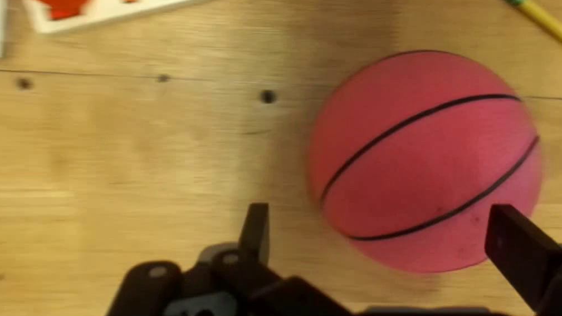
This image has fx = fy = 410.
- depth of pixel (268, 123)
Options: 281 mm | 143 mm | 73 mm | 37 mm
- 281 mm
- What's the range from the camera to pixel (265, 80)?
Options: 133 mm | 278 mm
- 278 mm
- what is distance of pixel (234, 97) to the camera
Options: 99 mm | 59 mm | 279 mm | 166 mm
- 279 mm
